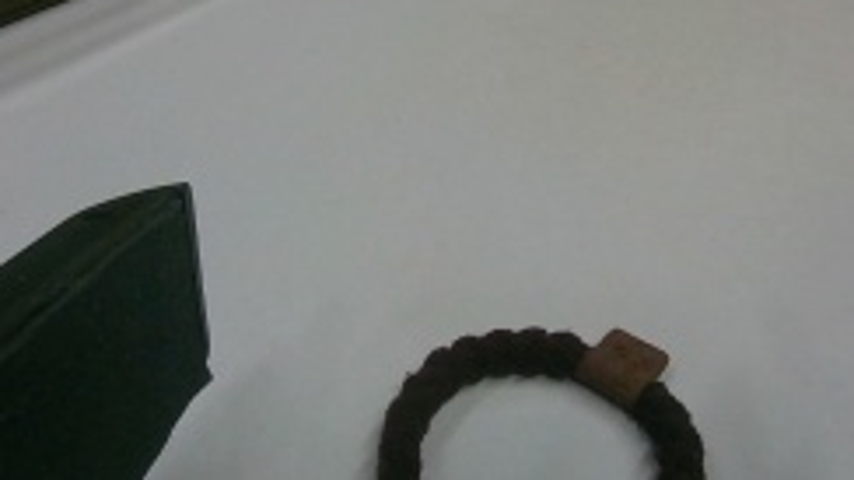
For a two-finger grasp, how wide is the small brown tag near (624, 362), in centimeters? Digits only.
1.3

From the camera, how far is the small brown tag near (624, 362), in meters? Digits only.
0.159

